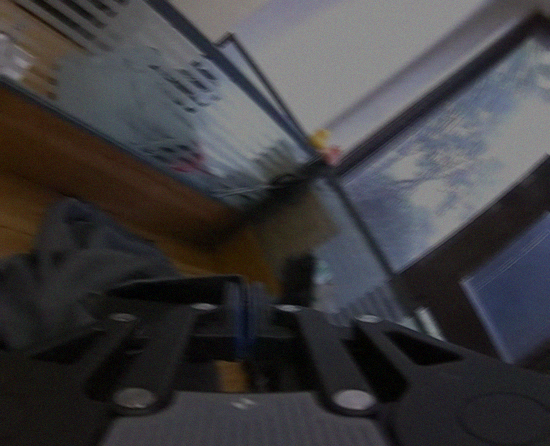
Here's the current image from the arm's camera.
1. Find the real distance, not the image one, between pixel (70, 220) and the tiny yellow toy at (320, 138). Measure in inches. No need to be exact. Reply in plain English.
Around 22 inches.
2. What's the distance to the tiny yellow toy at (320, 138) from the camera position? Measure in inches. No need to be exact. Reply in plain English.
I'd say 33 inches.
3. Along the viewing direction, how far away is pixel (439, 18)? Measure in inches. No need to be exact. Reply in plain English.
60 inches or so.
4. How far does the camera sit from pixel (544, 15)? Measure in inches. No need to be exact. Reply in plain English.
Estimated at 54 inches.
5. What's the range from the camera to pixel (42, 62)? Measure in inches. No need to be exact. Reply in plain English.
It's about 15 inches away.
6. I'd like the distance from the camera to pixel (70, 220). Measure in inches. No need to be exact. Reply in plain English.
20 inches, roughly.
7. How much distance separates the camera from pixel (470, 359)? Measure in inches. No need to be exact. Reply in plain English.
The camera is 3 inches from pixel (470, 359).
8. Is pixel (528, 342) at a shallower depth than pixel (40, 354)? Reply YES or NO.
NO
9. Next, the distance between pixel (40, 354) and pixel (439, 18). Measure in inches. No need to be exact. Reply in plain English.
Straight line: 79 inches.
